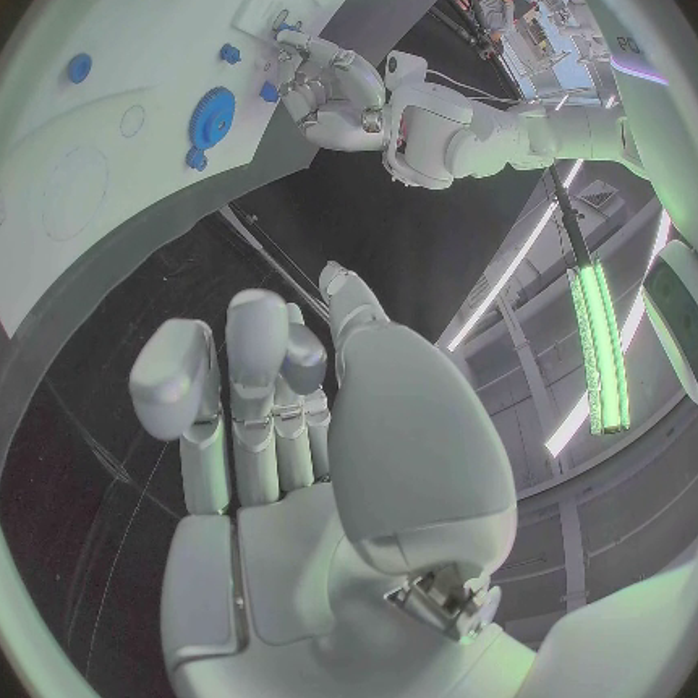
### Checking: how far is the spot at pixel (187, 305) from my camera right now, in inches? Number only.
23.9

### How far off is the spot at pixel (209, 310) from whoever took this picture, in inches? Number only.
26.0

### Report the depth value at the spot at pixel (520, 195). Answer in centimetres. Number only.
107.8

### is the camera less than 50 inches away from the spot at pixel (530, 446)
no

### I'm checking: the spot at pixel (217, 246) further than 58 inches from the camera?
no

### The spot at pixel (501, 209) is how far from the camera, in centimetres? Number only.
112.5

